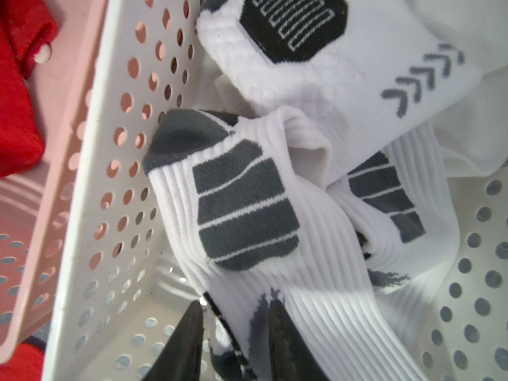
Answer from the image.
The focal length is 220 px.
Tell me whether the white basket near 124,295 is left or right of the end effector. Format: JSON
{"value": "left"}
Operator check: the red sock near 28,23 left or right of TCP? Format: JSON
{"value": "left"}
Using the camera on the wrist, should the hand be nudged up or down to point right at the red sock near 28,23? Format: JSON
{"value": "up"}
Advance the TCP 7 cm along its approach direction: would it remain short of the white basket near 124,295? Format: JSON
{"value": false}
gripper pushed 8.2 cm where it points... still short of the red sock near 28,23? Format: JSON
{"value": true}
